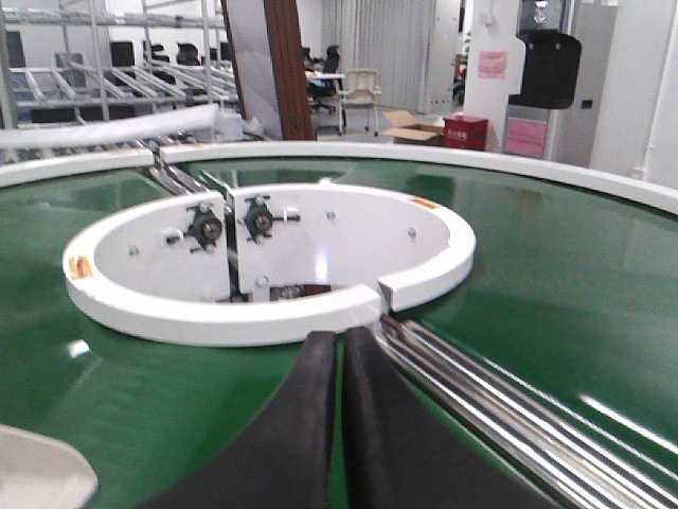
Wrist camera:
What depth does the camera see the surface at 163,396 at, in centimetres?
around 51.6 centimetres

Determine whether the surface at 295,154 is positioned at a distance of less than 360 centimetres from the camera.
yes

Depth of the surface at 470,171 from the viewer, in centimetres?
around 146.2 centimetres

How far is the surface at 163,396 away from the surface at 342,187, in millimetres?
around 702 millimetres

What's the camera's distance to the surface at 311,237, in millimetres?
around 1146 millimetres

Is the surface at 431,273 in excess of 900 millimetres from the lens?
no

